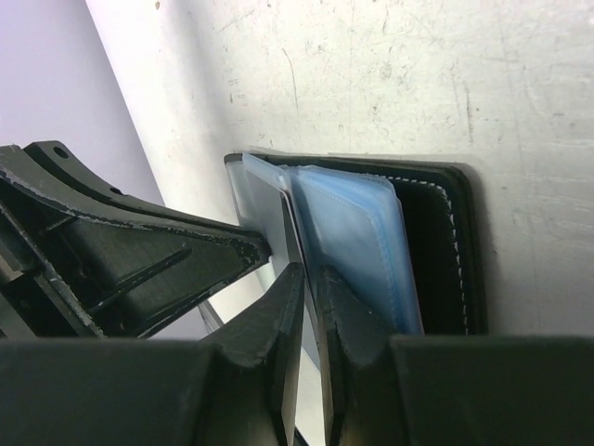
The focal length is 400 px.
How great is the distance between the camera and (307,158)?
0.450 feet

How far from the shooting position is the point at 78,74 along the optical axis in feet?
1.979

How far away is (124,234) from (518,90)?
16.7 cm

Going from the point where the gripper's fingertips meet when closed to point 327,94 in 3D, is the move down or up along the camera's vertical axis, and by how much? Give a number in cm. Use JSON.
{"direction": "up", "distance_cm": 5.4}

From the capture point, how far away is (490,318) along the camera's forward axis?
86 mm

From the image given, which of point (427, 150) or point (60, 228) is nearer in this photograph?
point (427, 150)

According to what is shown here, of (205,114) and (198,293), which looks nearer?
(198,293)

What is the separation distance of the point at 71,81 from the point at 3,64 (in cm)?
8.0

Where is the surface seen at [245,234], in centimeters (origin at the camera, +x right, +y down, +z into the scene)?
(-2.4, 0.6, 19.4)

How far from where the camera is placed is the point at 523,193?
68 mm

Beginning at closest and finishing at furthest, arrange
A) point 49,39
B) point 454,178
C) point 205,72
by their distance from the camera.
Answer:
point 454,178 < point 205,72 < point 49,39

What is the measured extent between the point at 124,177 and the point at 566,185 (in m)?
0.681

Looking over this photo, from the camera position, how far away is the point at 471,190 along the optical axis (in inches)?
3.04

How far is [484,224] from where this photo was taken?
0.258 ft

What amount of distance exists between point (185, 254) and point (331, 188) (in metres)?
0.098

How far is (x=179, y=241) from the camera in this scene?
7.40 inches

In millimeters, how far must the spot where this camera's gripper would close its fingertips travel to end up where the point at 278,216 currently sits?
29

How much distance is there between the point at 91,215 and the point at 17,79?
0.538 meters

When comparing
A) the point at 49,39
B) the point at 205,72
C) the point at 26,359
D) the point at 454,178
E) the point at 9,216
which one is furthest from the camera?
the point at 49,39

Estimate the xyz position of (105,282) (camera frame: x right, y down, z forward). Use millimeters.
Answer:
(-87, 27, 187)

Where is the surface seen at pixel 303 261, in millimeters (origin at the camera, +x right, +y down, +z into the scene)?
(3, 15, 153)

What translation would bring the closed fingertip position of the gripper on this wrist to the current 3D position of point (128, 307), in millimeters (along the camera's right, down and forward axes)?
(-83, 21, 42)

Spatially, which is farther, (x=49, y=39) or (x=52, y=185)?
(x=49, y=39)

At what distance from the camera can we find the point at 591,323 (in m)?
0.065

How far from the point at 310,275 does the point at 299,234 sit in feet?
0.057

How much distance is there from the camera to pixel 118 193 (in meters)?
0.208

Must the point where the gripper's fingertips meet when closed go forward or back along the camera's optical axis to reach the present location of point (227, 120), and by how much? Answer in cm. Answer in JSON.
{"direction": "forward", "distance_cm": 5.1}
